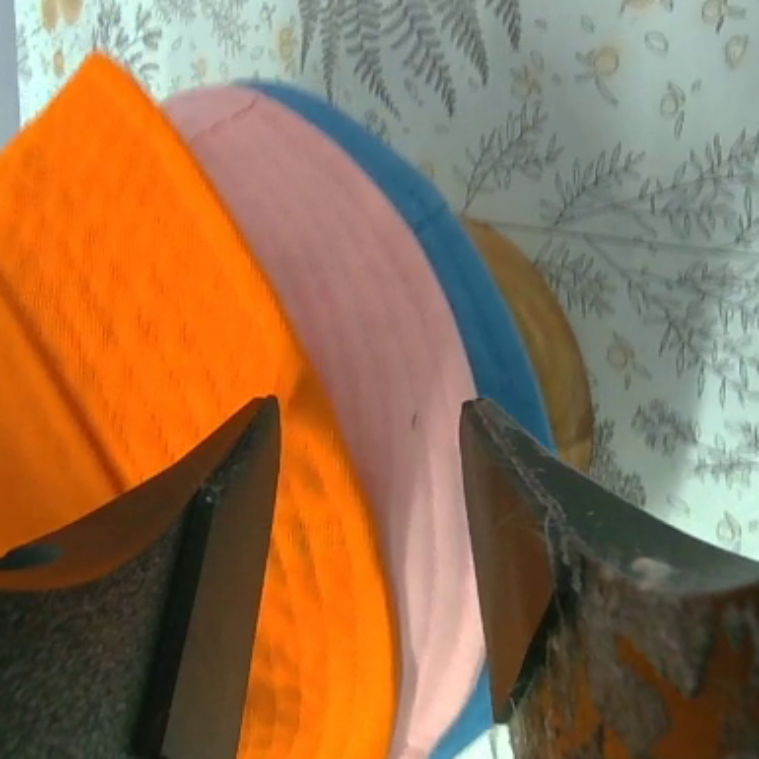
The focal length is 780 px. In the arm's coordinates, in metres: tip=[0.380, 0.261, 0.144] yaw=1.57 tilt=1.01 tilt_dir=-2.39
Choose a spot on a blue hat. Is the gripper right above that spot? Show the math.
Blue hat: pixel (470, 302)
Where the gripper would land: (699, 310)
Gap right in the image ≈ -0.021 m
Gap up in the image ≈ 0.011 m
Image right, in the arm's axes = (cos(yaw), sin(yaw)) = (cos(1.57), sin(1.57)) = (0.001, 1.000)
Image up, in the arm's axes = (-sin(yaw), cos(yaw)) = (-1.000, 0.001)
Move = gap right * image right + gap up * image up = -0.021 * (0.001, 1.000) + 0.011 * (-1.000, 0.001) = (-0.011, -0.021) m
New position = tip + move = (0.380, 0.261) + (-0.011, -0.021) = (0.369, 0.240) m
Distance to move = sqrt((-0.011)^2 + (-0.021)^2) = 0.024 m
Lined up (within 0.02 m)? 0.024 >= 0.02, so no
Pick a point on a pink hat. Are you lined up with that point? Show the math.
Pink hat: pixel (365, 302)
Where the gripper would land: (699, 310)
Gap right in the image ≈ -0.024 m
Gap up in the image ≈ 0.015 m
Image right, in the arm's axes = (cos(yaw), sin(yaw)) = (cos(1.57), sin(1.57)) = (0.001, 1.000)
Image up, in the arm's axes = (-sin(yaw), cos(yaw)) = (-1.000, 0.001)
Move = gap right * image right + gap up * image up = -0.024 * (0.001, 1.000) + 0.015 * (-1.000, 0.001) = (-0.015, -0.024) m
New position = tip + move = (0.380, 0.261) + (-0.015, -0.024) = (0.365, 0.237) m
Distance to move = sqrt((-0.015)^2 + (-0.024)^2) = 0.028 m
Lined up (within 0.02 m)? 0.028 >= 0.02, so no
